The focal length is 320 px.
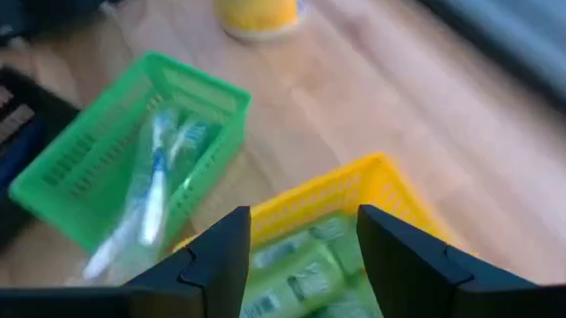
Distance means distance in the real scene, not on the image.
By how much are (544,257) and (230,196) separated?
23.9cm

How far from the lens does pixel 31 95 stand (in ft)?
0.98

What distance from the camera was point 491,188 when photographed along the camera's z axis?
0.849ft

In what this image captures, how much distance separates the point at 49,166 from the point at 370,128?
0.26 m

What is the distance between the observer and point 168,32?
367 millimetres

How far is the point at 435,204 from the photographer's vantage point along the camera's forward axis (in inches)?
10.02

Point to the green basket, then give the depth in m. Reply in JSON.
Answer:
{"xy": [125, 171], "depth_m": 0.275}

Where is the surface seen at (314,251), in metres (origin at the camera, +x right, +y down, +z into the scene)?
(0.019, 0.055, 0.191)

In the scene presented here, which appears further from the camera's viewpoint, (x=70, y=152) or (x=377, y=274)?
(x=70, y=152)

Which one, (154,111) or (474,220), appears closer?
(474,220)

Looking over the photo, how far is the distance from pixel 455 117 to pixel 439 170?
0.06 metres

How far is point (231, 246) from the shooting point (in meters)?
0.08

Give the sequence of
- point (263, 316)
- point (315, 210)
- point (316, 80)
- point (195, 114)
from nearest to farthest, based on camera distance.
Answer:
1. point (263, 316)
2. point (315, 210)
3. point (195, 114)
4. point (316, 80)

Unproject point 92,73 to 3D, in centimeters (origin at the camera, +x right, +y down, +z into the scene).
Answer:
(-20.3, -9.1, 33.9)

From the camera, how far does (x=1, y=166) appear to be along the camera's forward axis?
0.27 metres

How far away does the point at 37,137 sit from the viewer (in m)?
0.29

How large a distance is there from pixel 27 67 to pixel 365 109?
0.36 metres

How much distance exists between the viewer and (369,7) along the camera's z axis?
1.206ft
